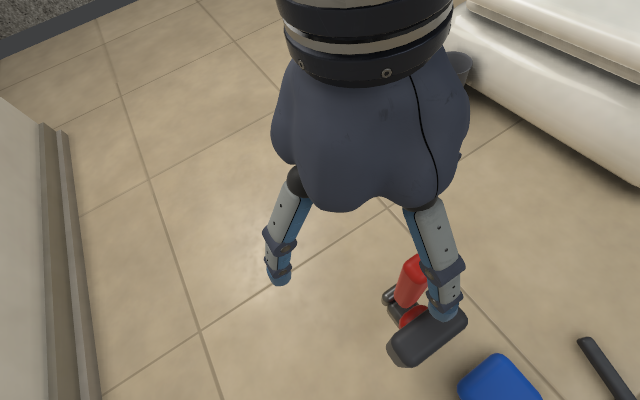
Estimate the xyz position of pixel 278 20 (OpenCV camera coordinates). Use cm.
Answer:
(-21.6, -93.3, 145.6)

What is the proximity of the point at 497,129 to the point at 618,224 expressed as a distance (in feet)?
1.281

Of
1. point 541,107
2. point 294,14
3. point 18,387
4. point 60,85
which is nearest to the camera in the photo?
point 294,14

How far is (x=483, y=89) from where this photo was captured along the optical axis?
0.903m

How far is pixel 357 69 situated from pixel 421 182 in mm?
53

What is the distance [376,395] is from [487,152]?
734 millimetres

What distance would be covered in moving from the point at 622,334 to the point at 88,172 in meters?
1.654

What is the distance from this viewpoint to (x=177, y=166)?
102.9 centimetres

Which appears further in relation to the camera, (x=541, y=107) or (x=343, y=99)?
(x=541, y=107)

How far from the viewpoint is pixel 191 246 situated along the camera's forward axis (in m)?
0.848

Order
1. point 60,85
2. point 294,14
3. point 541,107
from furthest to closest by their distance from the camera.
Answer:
point 60,85 → point 541,107 → point 294,14

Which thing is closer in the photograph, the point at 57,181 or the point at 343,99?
the point at 343,99

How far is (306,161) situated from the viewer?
0.393ft

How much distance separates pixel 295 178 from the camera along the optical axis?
14.5 centimetres

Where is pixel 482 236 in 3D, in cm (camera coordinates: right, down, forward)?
(42.4, 9.5, 73.1)

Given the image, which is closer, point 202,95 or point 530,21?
point 530,21

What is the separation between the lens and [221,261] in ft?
2.651

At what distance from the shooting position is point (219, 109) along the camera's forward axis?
1.159 metres

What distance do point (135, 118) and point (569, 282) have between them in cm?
158.6

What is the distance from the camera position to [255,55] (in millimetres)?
1322

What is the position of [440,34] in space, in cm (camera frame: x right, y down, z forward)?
(3.8, -5.2, 8.8)

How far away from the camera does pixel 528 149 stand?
843 millimetres

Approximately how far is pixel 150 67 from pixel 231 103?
0.604m
